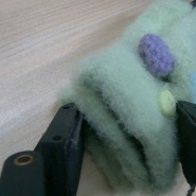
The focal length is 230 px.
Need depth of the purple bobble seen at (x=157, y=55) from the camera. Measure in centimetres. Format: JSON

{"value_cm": 10.3}

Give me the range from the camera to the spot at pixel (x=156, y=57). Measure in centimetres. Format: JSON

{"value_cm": 10.3}

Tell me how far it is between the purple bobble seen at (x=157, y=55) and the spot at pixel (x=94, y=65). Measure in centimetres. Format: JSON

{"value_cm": 3.5}

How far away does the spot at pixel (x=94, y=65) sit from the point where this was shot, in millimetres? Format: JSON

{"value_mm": 84}

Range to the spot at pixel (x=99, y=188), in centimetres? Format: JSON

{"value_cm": 10.3}

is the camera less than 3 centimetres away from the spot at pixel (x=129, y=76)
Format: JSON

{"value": false}

